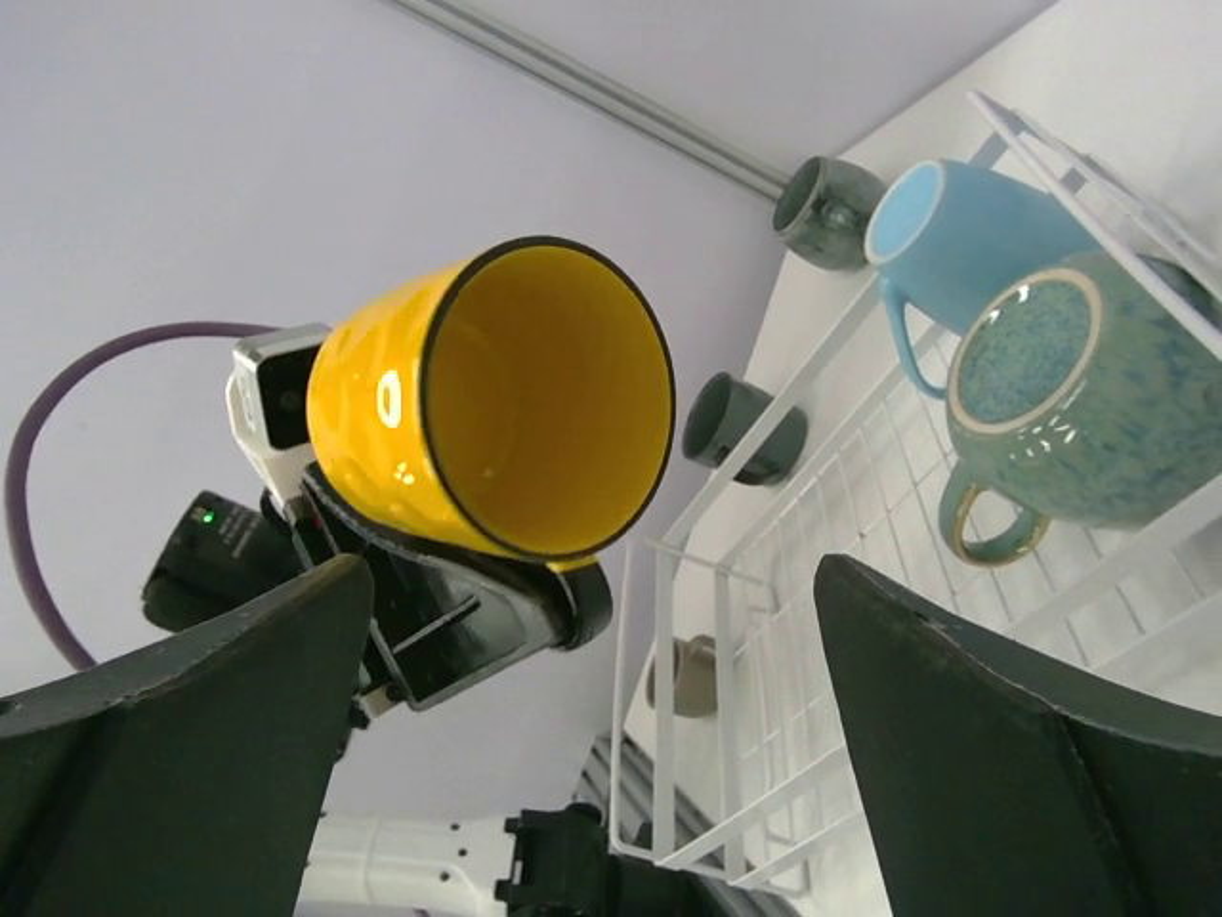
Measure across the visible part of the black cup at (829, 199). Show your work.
True size ≈ 9.2 cm
Opposite edges: (812, 261), (840, 160)
Apparent size = √((840 − 812)² + (261 − 160)²) = 105 px
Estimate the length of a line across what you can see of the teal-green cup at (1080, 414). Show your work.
True size ≈ 10.4 cm
Opposite edges: (1080, 255), (1080, 524)
Apparent size = 524 − 255 = 269 px
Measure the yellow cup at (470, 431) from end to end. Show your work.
True size ≈ 11.1 cm
Opposite edges: (336, 488), (666, 348)
Apparent size = √((666 − 336)² + (488 − 348)²) = 358 px
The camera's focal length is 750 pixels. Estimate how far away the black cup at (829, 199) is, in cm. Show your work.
Depth = focal length × true size / apparent size = 750 × 9.2 / 105 = 65.7 cm
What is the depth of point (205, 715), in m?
0.087
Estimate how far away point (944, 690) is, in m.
0.094
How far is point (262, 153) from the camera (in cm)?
80.5
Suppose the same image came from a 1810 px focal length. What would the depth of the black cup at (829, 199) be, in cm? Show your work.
Depth = focal length × true size / apparent size = 1810 × 9.2 / 105 = 158.6 cm
